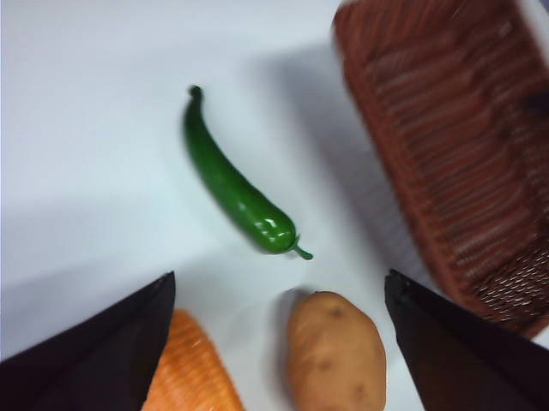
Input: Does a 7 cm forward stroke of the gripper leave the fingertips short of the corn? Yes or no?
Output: No.
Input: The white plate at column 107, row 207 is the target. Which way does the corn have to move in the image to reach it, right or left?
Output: Left.
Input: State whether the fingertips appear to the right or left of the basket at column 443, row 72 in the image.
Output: Left.
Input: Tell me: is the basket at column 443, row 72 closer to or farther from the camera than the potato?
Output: Farther.
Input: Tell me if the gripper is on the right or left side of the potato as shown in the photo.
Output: Left.
